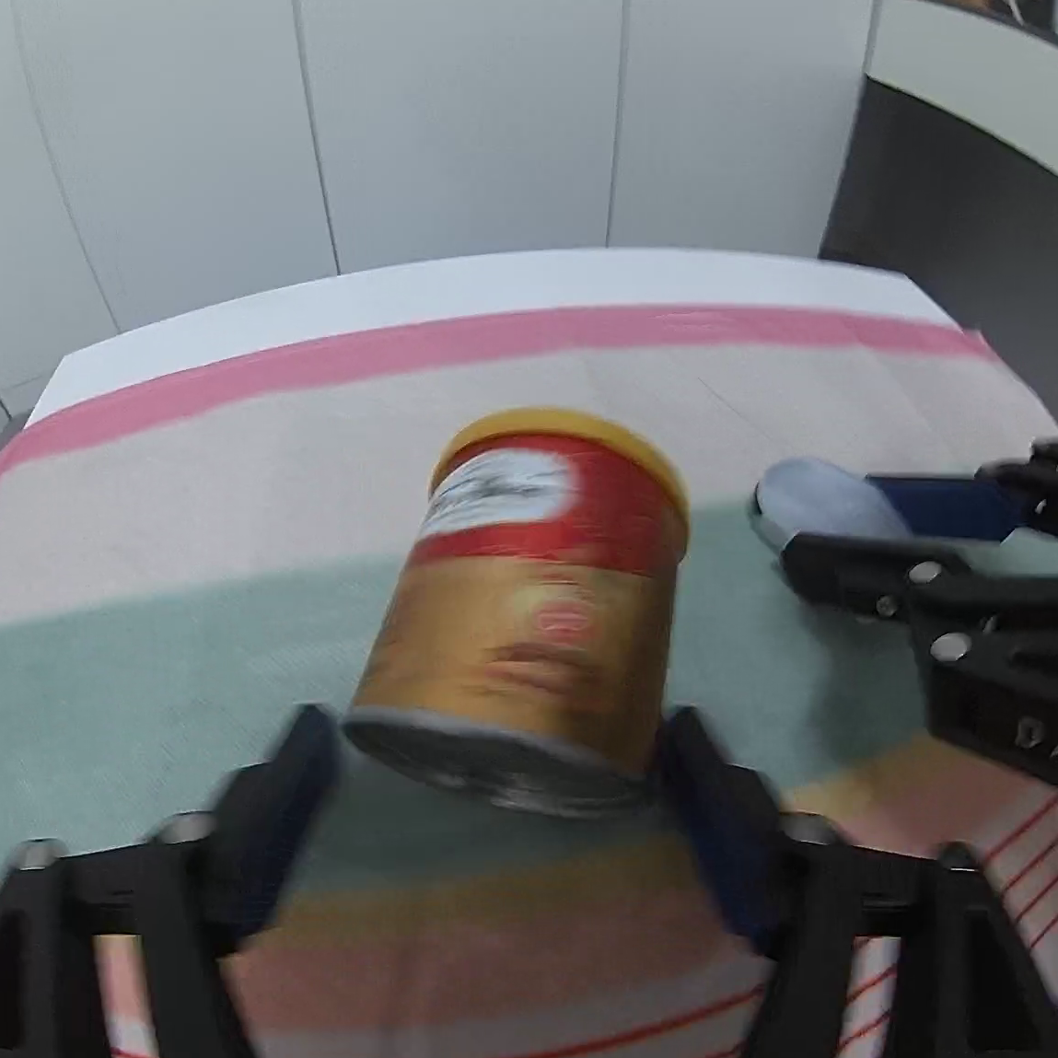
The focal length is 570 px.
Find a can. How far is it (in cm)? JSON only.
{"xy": [517, 668], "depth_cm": 8.0}
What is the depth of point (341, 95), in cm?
58.7
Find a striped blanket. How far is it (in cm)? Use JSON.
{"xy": [189, 547], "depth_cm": 14.9}
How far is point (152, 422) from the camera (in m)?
0.18
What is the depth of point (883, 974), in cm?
8.1
